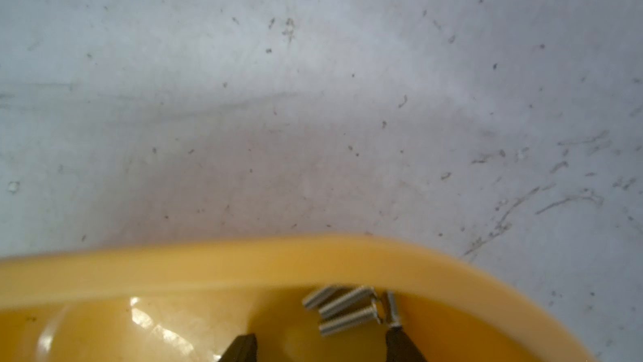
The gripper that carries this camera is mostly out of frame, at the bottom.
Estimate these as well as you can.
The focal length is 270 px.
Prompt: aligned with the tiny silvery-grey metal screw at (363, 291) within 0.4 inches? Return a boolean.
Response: False

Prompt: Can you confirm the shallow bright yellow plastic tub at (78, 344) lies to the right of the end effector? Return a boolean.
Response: False

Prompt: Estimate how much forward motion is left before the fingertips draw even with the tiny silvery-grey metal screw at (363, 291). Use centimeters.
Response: 1.2 centimeters

